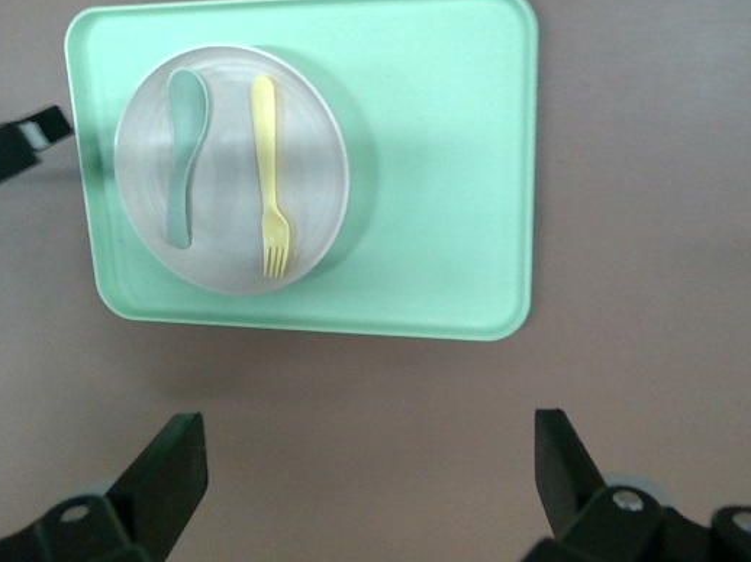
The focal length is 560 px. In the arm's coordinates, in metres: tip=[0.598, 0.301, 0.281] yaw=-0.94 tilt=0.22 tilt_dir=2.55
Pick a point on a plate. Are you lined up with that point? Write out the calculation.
Plate: pixel (310, 178)
Where the gripper would land: (465, 225)
Offset right in the image ≈ -0.124 m
Offset up in the image ≈ 0.036 m
Image right, in the arm's axes = (cos(yaw), sin(yaw)) = (cos(-0.94), sin(-0.94)) = (0.590, -0.808)
Image up, in the arm's axes = (-sin(yaw), cos(yaw)) = (0.808, 0.590)
Move = offset right * image right + offset up * image up = -0.124 * (0.590, -0.808) + 0.036 * (0.808, 0.590) = (-0.044, 0.121) m
New position = tip + move = (0.598, 0.301) + (-0.044, 0.121) = (0.554, 0.422) m
Length of the move = sqrt((-0.044)^2 + 0.121^2) = 0.129 m
Lined up (within 0.02 m)? 0.129 >= 0.02, so no
